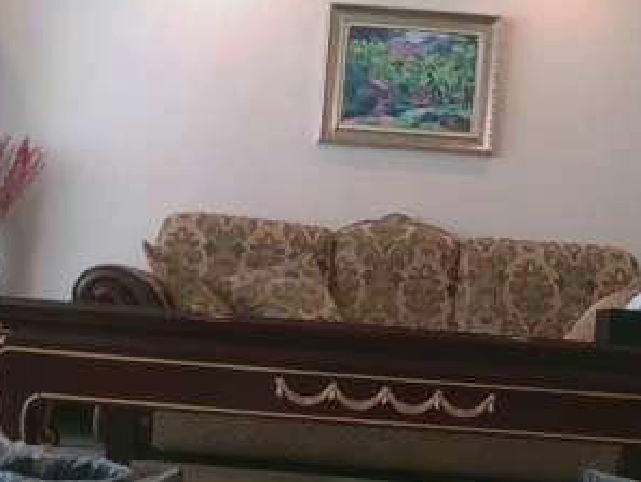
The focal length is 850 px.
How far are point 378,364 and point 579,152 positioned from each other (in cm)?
250.1

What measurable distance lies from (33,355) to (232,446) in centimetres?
122.4

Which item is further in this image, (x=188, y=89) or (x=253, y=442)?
(x=188, y=89)

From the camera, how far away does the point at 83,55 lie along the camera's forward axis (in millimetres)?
4065

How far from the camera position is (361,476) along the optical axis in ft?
9.50

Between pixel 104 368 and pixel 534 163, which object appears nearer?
pixel 104 368

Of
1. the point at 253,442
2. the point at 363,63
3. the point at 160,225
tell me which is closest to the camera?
the point at 253,442

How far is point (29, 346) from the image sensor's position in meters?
1.79

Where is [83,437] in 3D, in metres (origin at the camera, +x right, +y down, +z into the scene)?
(-0.849, 0.705, 3.011)

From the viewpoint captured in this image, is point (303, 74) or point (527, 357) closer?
point (527, 357)

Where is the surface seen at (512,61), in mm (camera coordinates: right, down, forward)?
(895, -832, 3974)

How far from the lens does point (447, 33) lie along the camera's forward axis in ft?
13.08

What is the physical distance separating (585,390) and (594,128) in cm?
245.4

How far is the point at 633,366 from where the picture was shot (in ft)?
5.62

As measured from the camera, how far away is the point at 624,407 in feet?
5.65

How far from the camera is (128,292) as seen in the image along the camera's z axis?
2.92 m

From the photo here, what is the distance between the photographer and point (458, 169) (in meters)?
3.93

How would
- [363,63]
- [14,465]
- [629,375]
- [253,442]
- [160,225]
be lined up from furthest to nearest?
[363,63] > [160,225] > [253,442] > [629,375] > [14,465]

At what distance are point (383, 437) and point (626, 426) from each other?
1.20m

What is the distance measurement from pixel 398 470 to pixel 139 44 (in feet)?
7.75

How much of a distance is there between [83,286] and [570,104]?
7.756 feet

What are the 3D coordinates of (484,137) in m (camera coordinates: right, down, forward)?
(0.758, -0.476, 3.929)

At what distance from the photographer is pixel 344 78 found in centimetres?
399.2
